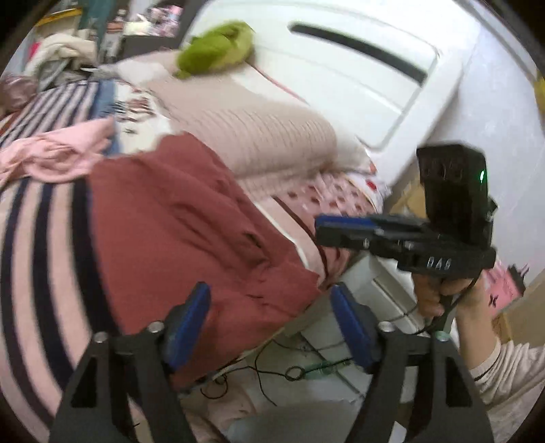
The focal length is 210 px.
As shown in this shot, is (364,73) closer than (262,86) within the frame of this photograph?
Yes

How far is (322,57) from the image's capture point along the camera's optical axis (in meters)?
0.52

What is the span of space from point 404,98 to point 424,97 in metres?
0.07

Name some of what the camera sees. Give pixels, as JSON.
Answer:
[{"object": "crumpled pink garment", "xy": [58, 153]}, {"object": "dark red garment", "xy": [191, 221]}]

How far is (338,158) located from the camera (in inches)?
16.19

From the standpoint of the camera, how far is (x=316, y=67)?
21.35 inches

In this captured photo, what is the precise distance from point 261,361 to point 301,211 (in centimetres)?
60.8

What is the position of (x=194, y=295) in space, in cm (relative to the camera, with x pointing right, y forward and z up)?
(-4.0, 10.0, -3.4)

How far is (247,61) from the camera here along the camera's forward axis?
683 millimetres

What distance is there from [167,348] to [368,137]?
648 millimetres

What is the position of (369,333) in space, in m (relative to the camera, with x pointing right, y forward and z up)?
(0.043, 0.076, -0.045)

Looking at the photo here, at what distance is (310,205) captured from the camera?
1.121ft

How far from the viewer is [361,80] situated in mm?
474

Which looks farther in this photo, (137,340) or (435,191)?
(435,191)

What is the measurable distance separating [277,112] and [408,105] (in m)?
0.40

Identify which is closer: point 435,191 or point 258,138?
point 435,191

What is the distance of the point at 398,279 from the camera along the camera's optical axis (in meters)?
0.37

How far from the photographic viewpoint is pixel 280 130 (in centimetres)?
33.9
